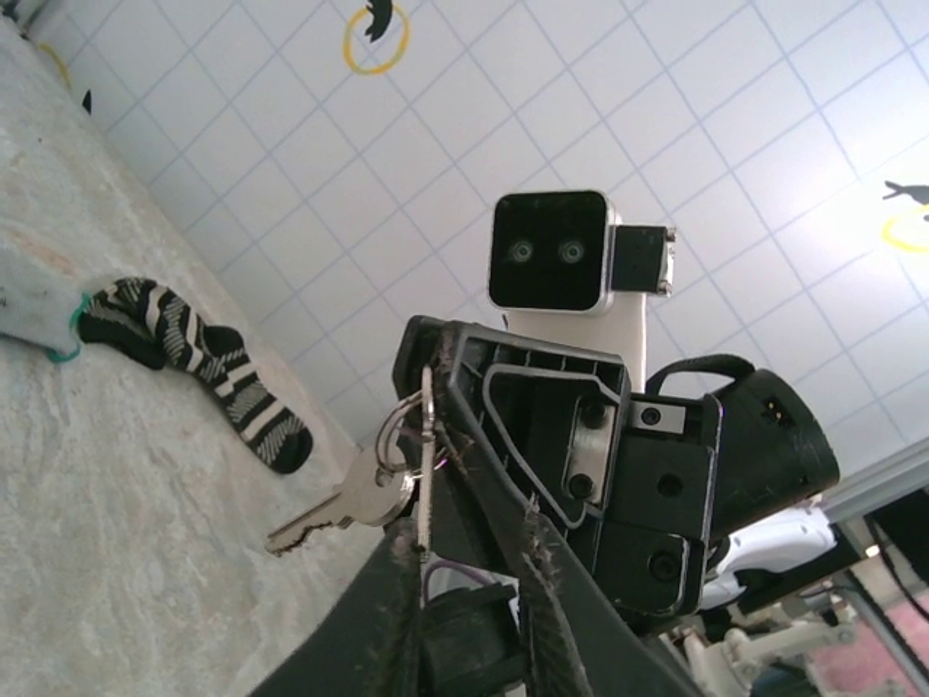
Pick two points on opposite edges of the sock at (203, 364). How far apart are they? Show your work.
True size: about 23.1 cm
Edges: (100, 293), (312, 440)
Size in the image = sqrt((312 - 100)^2 + (440 - 293)^2) = 258 px
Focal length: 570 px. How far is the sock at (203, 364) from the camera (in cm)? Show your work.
Depth = focal length * true size / size in the image = 570 * 23.1 / 258 = 51.0 cm
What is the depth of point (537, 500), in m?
0.133
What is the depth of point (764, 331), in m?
0.653
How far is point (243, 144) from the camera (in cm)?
67.6
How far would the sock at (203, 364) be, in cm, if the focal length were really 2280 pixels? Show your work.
Depth = focal length * true size / size in the image = 2280 * 23.1 / 258 = 204.1 cm
